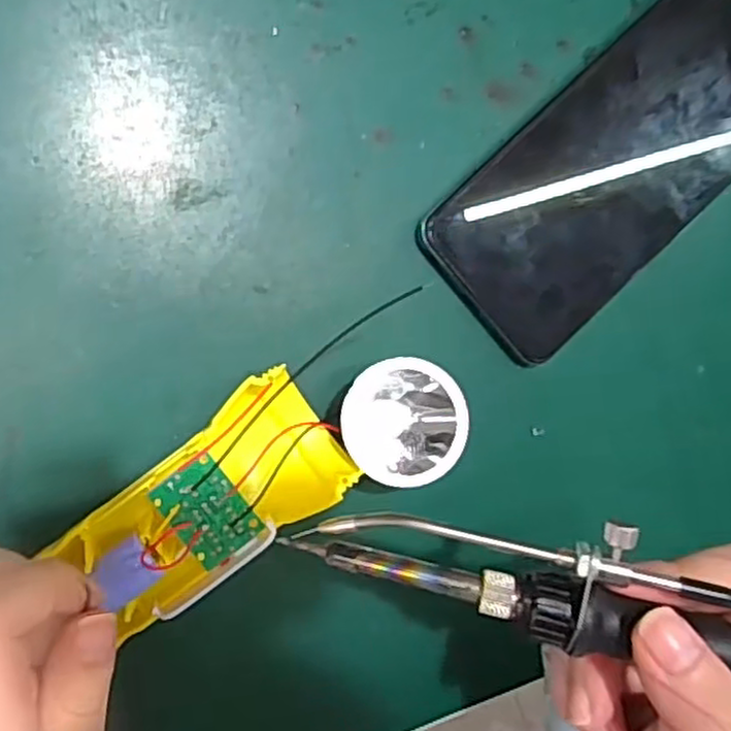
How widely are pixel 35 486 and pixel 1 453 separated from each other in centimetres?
1.7

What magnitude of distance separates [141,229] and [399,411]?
0.113 meters

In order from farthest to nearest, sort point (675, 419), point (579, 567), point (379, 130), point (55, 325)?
point (675, 419) → point (379, 130) → point (55, 325) → point (579, 567)

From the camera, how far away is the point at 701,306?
338 mm

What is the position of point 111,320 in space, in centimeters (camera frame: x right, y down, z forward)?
(-9.3, -1.7, 25.7)

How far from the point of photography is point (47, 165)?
0.806 ft

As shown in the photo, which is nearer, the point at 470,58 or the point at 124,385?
the point at 124,385

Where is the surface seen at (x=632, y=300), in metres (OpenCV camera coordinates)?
(0.101, -0.026, 0.318)

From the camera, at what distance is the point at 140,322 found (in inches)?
10.26

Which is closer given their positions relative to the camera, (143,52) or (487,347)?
(143,52)

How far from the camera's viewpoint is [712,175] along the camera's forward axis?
1.057 feet

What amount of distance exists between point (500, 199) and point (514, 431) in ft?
0.299

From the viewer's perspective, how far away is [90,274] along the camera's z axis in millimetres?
253

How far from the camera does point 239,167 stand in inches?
10.59

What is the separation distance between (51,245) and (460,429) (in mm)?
160

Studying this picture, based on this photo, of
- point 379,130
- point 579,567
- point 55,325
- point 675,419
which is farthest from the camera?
point 675,419

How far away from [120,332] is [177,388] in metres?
0.030

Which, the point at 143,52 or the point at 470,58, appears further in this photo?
the point at 470,58

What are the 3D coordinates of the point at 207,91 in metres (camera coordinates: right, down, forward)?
(-0.059, -0.101, 0.264)

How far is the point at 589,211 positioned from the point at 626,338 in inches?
2.14

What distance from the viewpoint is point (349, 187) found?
28.5 centimetres

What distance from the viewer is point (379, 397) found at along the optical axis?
0.266 meters

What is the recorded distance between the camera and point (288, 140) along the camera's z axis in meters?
0.275
